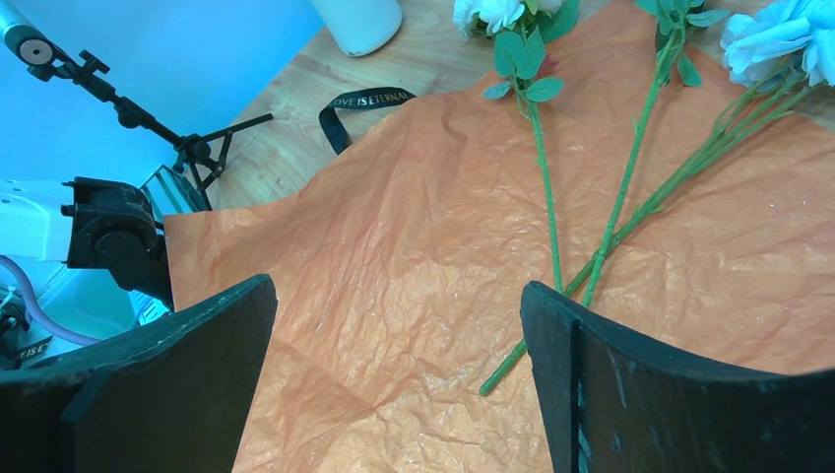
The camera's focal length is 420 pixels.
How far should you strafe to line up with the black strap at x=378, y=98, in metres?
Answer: left by 0.036
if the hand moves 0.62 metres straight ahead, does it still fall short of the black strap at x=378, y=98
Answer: No
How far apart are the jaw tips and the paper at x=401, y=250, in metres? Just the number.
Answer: 0.222
